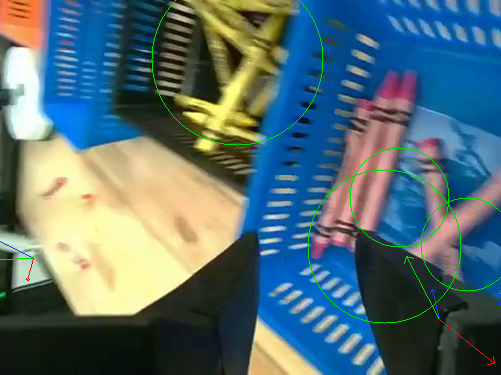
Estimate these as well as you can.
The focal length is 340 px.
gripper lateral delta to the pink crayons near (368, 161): 3.2 cm to the right
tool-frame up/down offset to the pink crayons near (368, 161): 0.9 cm up
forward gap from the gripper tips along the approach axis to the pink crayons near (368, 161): 6.3 cm
